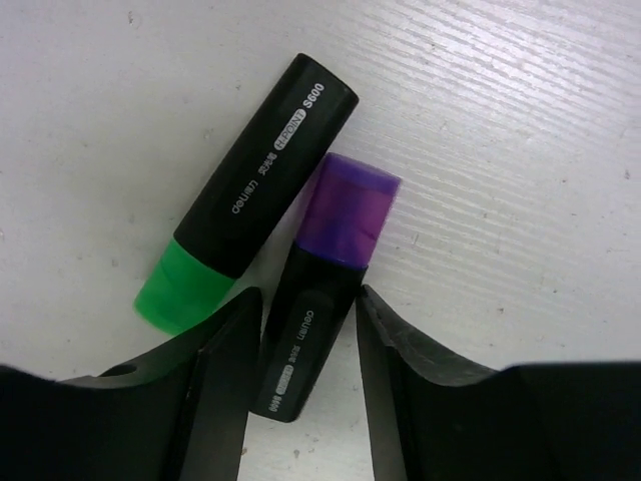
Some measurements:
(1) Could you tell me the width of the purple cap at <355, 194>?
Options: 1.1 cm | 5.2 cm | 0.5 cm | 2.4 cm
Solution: 2.4 cm
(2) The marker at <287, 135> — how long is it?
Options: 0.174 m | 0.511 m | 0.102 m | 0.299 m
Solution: 0.102 m
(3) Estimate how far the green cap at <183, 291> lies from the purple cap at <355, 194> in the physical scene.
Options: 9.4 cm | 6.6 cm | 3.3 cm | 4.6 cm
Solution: 6.6 cm
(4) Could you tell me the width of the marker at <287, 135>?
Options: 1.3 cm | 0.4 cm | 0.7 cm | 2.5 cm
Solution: 2.5 cm
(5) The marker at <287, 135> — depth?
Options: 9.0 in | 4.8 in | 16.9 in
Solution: 4.8 in
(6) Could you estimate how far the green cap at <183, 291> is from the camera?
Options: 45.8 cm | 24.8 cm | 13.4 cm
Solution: 13.4 cm
